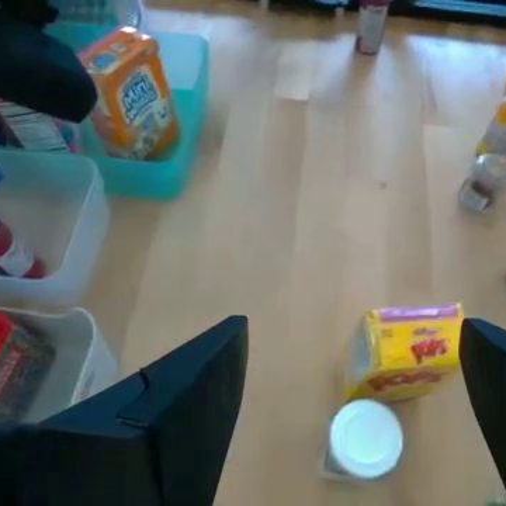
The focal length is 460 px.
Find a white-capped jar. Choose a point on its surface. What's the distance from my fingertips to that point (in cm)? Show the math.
Where the fingertips would meet: pixel (352, 337), depth ≈ 11.0 cm
White-capped jar: pixel (366, 436), depth ≈ 27.6 cm
Forward = object depth - fingertip depth = 27.6 - 11.0 = 16.6 cm
Right of the fingertips ≈ 2.4 cm
Down from the fingertips ≈ 9.0 cm
Total distance = sqrt(forward^2 + right^2 + down^2) = sqrt(16.6^2 + 2.4^2 + 9.0^2) = 19.0 cm
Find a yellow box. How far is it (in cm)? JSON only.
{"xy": [411, 349], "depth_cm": 28.6}
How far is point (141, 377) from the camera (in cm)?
7.3
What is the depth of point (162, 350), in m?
0.399
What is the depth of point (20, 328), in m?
0.336
